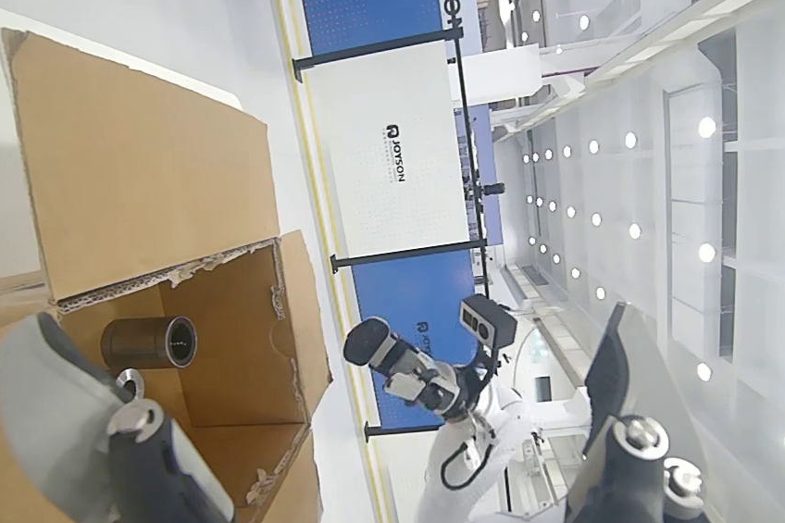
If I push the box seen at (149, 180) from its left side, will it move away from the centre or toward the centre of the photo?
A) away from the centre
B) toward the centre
B)
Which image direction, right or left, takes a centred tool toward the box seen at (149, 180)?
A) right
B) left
B)
